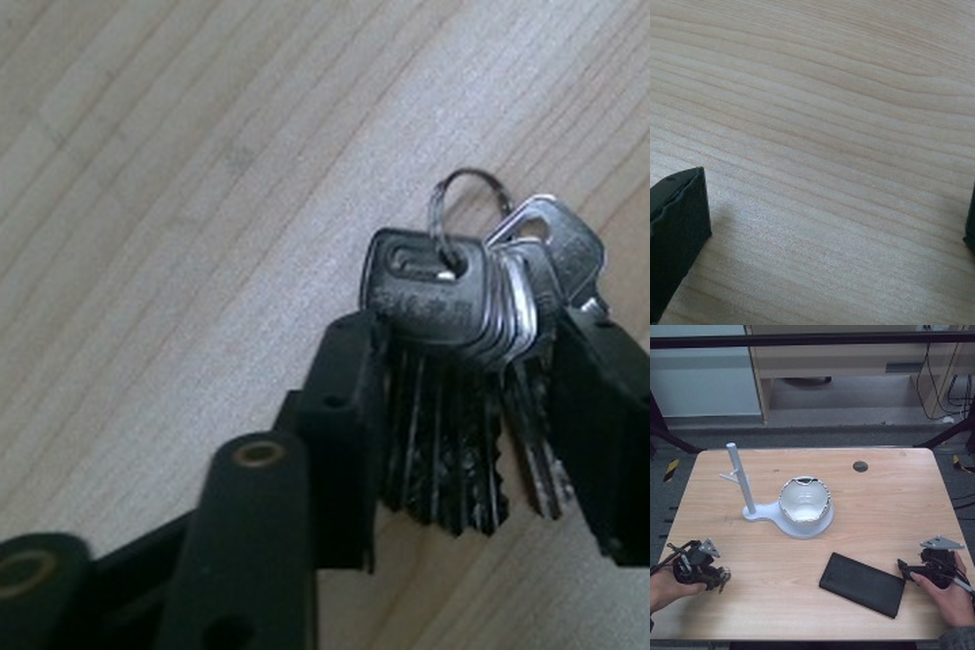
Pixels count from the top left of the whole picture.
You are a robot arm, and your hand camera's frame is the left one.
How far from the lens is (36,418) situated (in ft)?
0.40

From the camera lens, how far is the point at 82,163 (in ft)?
0.40

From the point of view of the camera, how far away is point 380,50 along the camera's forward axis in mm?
113

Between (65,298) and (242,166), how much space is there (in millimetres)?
43

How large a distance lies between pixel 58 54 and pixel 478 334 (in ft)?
0.33

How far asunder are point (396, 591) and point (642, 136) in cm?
9.8

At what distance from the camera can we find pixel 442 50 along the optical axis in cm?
11.1

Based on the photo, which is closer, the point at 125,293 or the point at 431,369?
the point at 431,369

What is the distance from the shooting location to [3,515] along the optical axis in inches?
4.87

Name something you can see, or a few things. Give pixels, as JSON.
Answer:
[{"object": "wire ring", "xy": [467, 204]}]

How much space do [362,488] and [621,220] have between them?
7.2 cm

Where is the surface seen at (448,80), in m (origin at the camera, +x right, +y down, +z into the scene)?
(0.024, -0.047, 0.110)

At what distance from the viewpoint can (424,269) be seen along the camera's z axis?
9.4 centimetres

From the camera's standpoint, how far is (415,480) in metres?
0.09

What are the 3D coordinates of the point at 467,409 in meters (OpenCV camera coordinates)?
(0.023, 0.014, 0.092)

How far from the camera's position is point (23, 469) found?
0.12m
